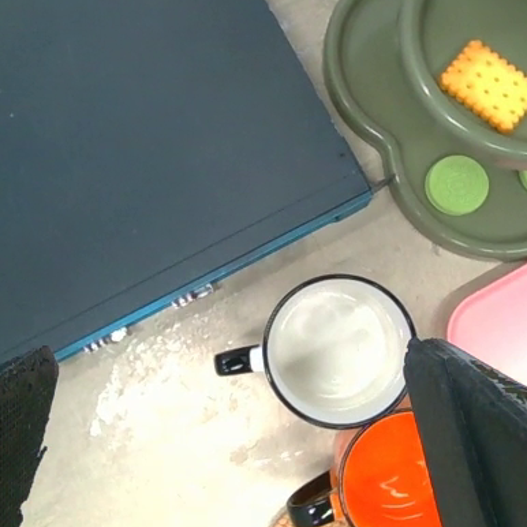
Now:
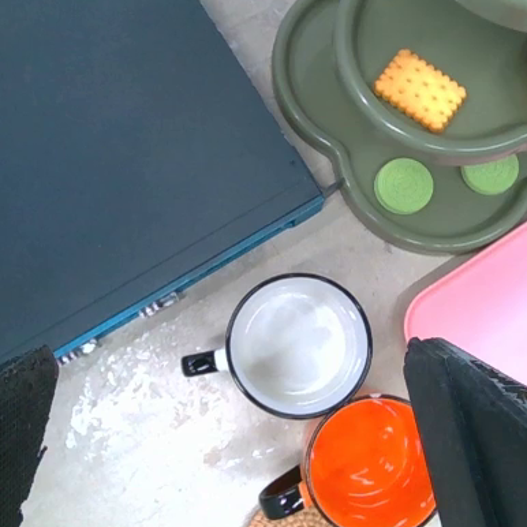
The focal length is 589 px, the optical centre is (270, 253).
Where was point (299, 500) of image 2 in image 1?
[329, 511]
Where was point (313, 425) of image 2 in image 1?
[349, 435]
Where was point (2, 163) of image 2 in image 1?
[38, 139]
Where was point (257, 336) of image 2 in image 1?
[293, 334]
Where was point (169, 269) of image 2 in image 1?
[207, 260]
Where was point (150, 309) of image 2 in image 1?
[184, 299]
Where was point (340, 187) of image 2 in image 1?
[389, 183]
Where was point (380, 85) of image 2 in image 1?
[446, 78]
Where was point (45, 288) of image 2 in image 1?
[77, 272]
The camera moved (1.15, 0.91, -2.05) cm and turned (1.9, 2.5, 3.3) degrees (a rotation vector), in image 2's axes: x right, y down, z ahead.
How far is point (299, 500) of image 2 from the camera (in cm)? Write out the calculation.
In image 1: (329, 511)
Lens distortion: small
Without the rotation = (329, 511) rotated by (-1.9, -2.5, -3.3) degrees = (319, 530)
Shift in y = 530 - 500 = 30 px
Pixels from centre = 530 - 253 = 277 px
Depth = (focal length × move down - pixels from centre × move ahead) / shift = (589 × 0.91 - 277 × (-2.05)) / 30 = (535.99 - (-567.85)) / 30 = 1103.84 / 30 = 36.8 cm
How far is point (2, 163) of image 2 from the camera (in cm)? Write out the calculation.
In image 1: (38, 139)
Lens distortion: small
Without the rotation = (38, 139) rotated by (-1.9, -2.5, -3.3) degrees = (3, 172)
Shift in y = 172 - 163 = 9 px, too small to triangulate
Estimated depth ≈ 42.7 cm
